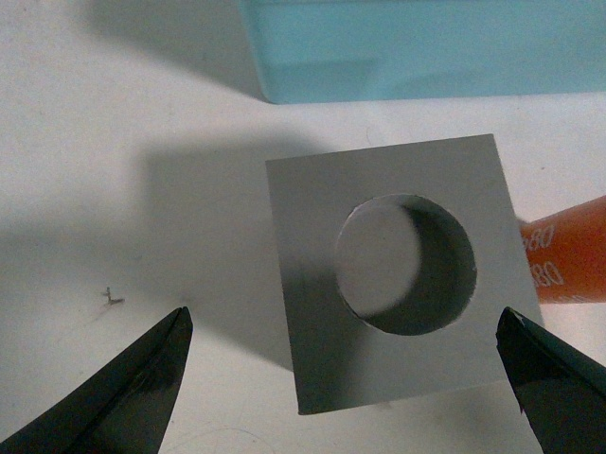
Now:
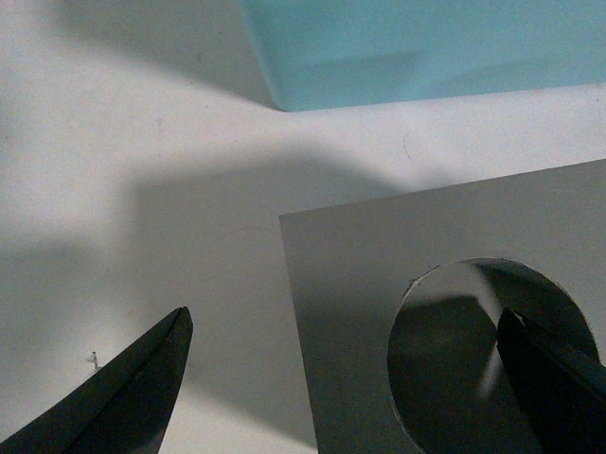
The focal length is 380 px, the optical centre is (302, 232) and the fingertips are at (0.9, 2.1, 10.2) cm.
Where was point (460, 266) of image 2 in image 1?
[391, 206]
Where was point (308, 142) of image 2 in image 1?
[291, 128]
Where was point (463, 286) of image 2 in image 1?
[393, 221]
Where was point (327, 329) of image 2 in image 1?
[296, 233]
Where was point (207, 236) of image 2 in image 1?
[207, 199]
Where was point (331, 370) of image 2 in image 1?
[298, 261]
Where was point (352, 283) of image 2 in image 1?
[313, 204]
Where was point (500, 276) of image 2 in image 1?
[418, 215]
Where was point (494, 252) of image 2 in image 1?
[409, 190]
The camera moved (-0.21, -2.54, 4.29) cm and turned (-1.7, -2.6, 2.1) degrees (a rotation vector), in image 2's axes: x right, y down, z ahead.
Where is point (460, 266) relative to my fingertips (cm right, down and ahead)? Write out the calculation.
Match in image 1: (391, 206)
Lens distortion: small
With the camera's turn undone = (391, 206) rotated by (1.7, 2.6, -2.1) degrees = (408, 191)
Disparity in y = 191 − 266 = -75 px
Pixels from centre = 191 − 232 = -41 px
Depth = (focal length × move down − pixels from centre × move ahead) / disparity = (380 × (-2.54) − (-41) × 4.29) / (-75) = (-965.2 − (-175.89)) / (-75) = -789.31 / (-75) = 10.5 cm
Right of the camera = (x − centre x) × depth / focal length = (460 − 302) × 10.5 / 380 = 4.4 cm
Down from the camera = (y − centre y) × depth / focal length = (266 − 232) × 10.5 / 380 = 0.9 cm
Offset = (right, down, depth) − fingertips = (4.4, 0.9, 10.5) − (0.9, 2.1, 10.2) = (3.5, -1.2, 0.3) cm
Between the fingers? maybe
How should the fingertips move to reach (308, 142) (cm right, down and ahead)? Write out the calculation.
Match in image 1: (291, 128)
Lens distortion: small
With the camera's turn undone = (291, 128) rotated by (1.7, 2.6, -2.1) degrees = (304, 116)
Disparity in y = 116 − 142 = -26 px
Pixels from centre = 116 − 232 = -116 px
Depth = (focal length × move down − pixels from centre × move ahead) / disparity = (380 × (-2.54) − (-116) × 4.29) / (-26) = (-965.2 − (-497.64)) / (-26) = -467.56 / (-26) = 18.0 cm
Right of the camera = (x − centre x) × depth / focal length = (308 − 302) × 18.0 / 380 = 0.3 cm
Down from the camera = (y − centre y) × depth / focal length = (142 − 232) × 18.0 / 380 = -4.3 cm
Offset = (right, down, depth) − fingertips = (0.3, -4.3, 18.0) − (0.9, 2.1, 10.2) = (-0.6, -6.4, 7.8) cm
Between the fingers? no
